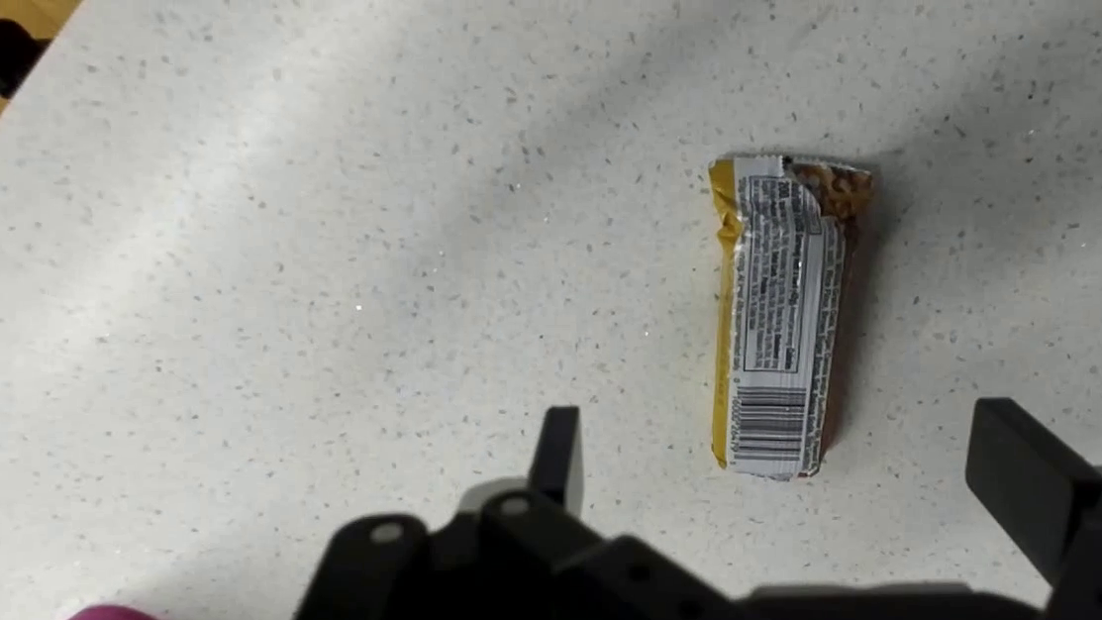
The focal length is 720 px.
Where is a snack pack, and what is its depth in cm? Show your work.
Location: (776, 328)
Endpoints: (789, 156), (789, 479)
Size in pixels = 479 − 156 = 323 px
True size ≈ 12.0 cm
Depth = focal length × true size / size in pixels = 720 × 12.0 / 323 = 26.7 cm
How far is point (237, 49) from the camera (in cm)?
23.8
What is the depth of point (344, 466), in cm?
30.9
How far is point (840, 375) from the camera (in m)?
0.287
